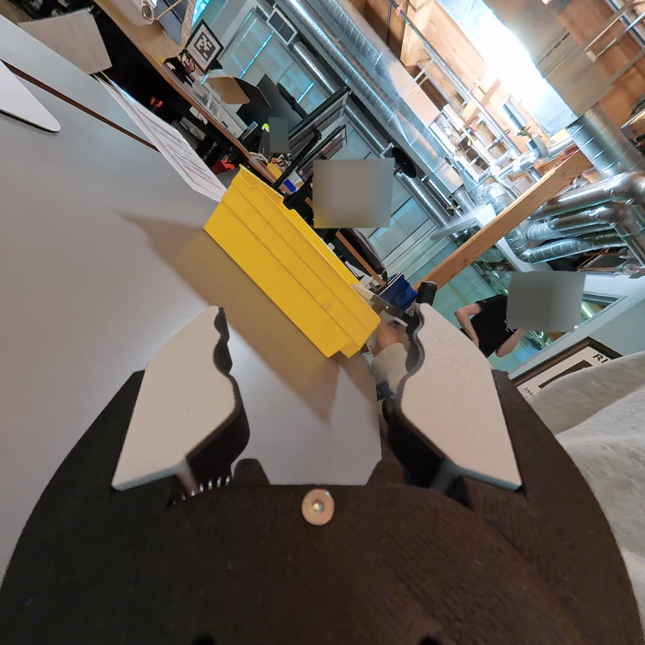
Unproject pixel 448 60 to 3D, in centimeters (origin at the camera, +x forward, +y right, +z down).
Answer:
(364.4, 169.9, -353.1)

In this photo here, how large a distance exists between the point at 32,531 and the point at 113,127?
0.535 meters

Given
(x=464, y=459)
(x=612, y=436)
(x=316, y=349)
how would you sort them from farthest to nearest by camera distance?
(x=316, y=349) > (x=612, y=436) > (x=464, y=459)

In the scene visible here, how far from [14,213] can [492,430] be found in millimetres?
271

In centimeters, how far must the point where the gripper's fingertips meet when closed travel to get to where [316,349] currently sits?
27.1

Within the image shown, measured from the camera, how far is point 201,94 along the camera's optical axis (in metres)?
2.408

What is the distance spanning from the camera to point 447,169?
4720mm

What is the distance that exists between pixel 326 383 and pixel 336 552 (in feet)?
1.025

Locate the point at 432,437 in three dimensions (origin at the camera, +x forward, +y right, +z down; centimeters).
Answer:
(6.6, 2.7, 2.8)

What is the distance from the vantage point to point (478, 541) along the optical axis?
45 millimetres

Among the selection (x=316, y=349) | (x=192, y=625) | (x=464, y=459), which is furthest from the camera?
(x=316, y=349)

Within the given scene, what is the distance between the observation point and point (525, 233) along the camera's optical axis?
11.740 feet

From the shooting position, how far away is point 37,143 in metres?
0.233

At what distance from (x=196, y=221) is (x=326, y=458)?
14.14 inches

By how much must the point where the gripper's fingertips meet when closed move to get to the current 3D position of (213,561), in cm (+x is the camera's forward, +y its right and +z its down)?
(-10.1, -1.6, 4.8)

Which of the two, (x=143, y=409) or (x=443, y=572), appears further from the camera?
(x=143, y=409)

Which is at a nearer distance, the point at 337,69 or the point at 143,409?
the point at 143,409

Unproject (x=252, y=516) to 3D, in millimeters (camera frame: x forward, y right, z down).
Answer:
(49, -13, 35)

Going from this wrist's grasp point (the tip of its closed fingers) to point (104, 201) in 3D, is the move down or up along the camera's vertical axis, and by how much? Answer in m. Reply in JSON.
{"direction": "up", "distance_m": 0.102}

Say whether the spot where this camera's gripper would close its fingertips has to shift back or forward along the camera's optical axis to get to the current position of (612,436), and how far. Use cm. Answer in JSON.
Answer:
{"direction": "forward", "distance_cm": 11.6}

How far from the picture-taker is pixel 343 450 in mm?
271

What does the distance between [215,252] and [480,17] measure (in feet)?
9.743

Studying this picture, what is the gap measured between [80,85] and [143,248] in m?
0.388

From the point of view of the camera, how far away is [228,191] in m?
0.375

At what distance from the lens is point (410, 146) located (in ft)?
15.952

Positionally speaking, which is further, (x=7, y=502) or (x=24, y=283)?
(x=24, y=283)

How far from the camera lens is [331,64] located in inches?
191.38
